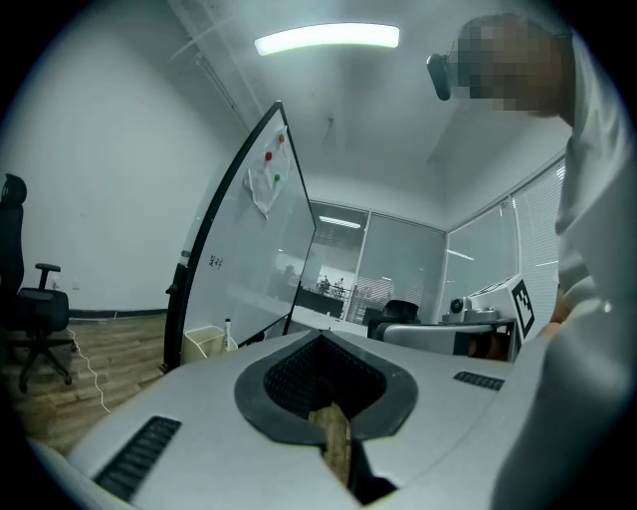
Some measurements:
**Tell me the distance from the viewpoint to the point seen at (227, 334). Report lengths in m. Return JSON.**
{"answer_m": 0.37}

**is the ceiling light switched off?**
no, the ceiling light is on.

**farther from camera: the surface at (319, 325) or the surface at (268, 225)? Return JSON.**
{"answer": "surface at (319, 325)"}

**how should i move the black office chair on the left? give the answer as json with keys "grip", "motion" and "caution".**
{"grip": "hold the backrest or an armrest", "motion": "roll it slowly across the floor on its base", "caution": "keep the base clear of the white cable on the floor"}

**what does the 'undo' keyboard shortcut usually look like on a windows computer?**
ctrl + z

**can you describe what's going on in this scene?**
this is a fisheye view of an office-like room with white walls, glass partitions and a wood-look floor. a person in a light top stands close by on the right with their face blurred out, and a big board on a stand is near the middle. the grey body of the gripper fills the bottom of the view.

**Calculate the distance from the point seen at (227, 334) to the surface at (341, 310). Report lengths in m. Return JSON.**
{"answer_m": 1.79}

